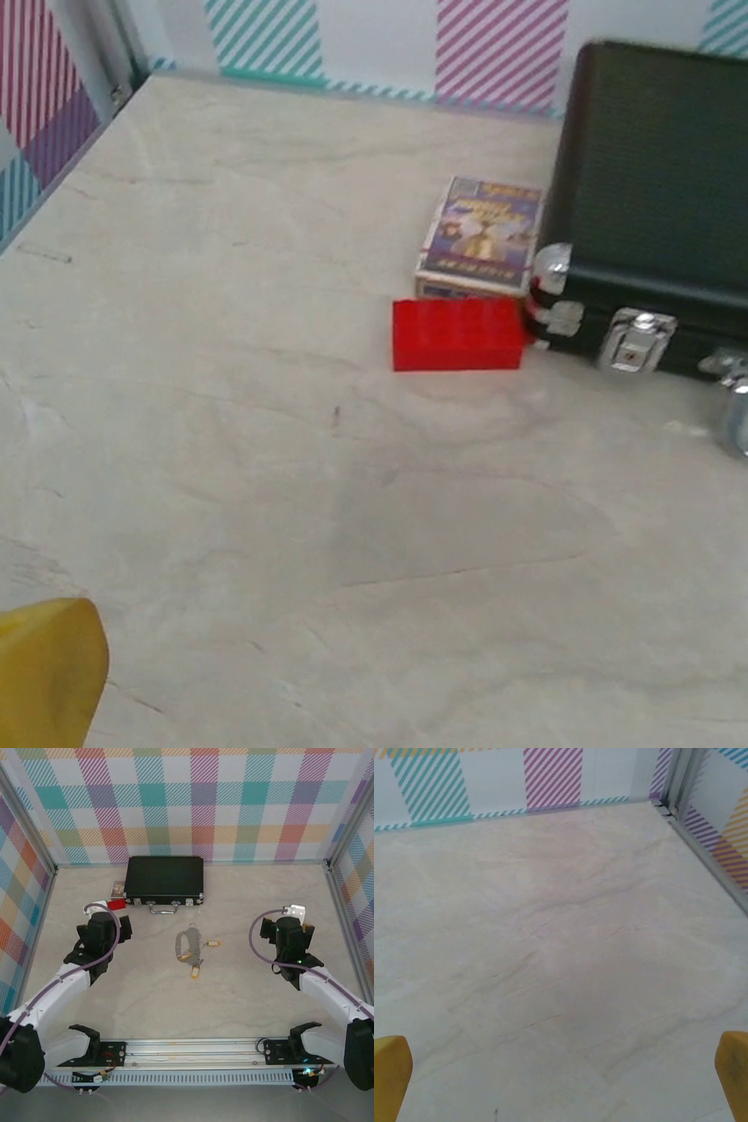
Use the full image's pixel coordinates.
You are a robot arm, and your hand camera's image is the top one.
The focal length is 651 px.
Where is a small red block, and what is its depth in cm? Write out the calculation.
Position in the image: (454, 335)
Edges: (391, 330), (527, 330)
Apparent size = 527 - 391 = 136 px
Real size ≈ 6.6 cm
Depth = focal length × real size / apparent size = 651 × 6.6 / 136 = 31.6 cm
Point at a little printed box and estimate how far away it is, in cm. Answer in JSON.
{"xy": [483, 237], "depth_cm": 35.5}
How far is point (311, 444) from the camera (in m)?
0.303
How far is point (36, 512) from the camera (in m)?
0.282
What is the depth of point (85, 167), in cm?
41.8
